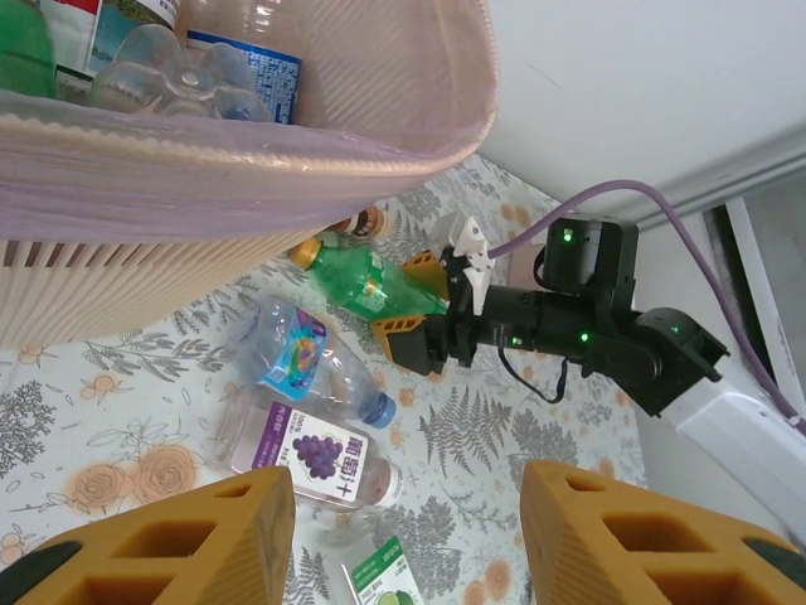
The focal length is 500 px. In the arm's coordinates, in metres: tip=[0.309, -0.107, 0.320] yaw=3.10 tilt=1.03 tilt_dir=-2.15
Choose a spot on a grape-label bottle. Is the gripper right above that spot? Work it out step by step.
Grape-label bottle: pixel (304, 454)
Going straight down, the gripper lands at: (94, 502)
Offset right in the picture ≈ 0.129 m
Offset up in the picture ≈ 0.033 m
Picture right, in the arm's axes = (cos(yaw), sin(yaw)) = (cos(3.10), sin(3.10)) = (-0.999, 0.042)
Picture up, in the arm's axes = (-sin(yaw), cos(yaw)) = (-0.042, -0.999)
Move = offset right × picture right + offset up × picture up = 0.129 × (-0.999, 0.042) + 0.033 × (-0.042, -0.999) = (-0.130, -0.028) m
Target = tip + move = (0.309, -0.107) + (-0.130, -0.028) = (0.179, -0.135) m
Distance to move = √((-0.130)² + (-0.028)²) = 0.133 m
Lined up (within 0.02 m)? 0.133 ≥ 0.02, so no
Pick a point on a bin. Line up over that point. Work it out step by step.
Bin: pixel (252, 164)
Going straight down, the gripper lands at: (94, 502)
Offset right in the picture ≈ -0.033 m, after correcting for the viewing angle (in raw pixels, the point is right of the landing spot)
Offset up in the picture ≈ 0.066 m
Picture right, in the arm's axes = (cos(yaw), sin(yaw)) = (cos(3.10), sin(3.10)) = (-0.999, 0.042)
Picture up, in the arm's axes = (-sin(yaw), cos(yaw)) = (-0.042, -0.999)
Move = offset right × picture right + offset up × picture up = -0.033 × (-0.999, 0.042) + 0.066 × (-0.042, -0.999) = (0.030, -0.067) m
Target = tip + move = (0.309, -0.107) + (0.030, -0.067) = (0.339, -0.174) m
Distance to move = √(0.030² + (-0.067)²) = 0.073 m
Lined up before the move (within 0.02 m)? 0.073 ≥ 0.02, so no
